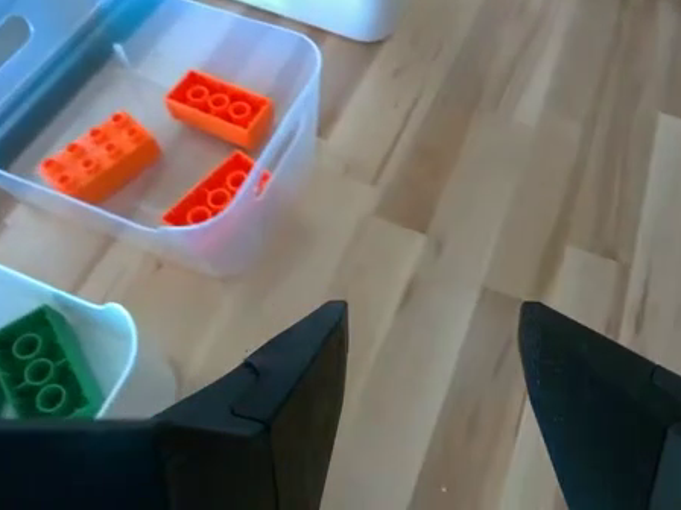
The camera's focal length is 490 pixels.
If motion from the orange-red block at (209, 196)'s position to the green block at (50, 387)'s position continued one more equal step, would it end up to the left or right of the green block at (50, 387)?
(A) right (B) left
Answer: B
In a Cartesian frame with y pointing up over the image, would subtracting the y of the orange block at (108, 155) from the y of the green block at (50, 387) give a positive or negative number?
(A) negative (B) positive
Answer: A
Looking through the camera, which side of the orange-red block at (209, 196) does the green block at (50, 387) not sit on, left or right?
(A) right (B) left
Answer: A
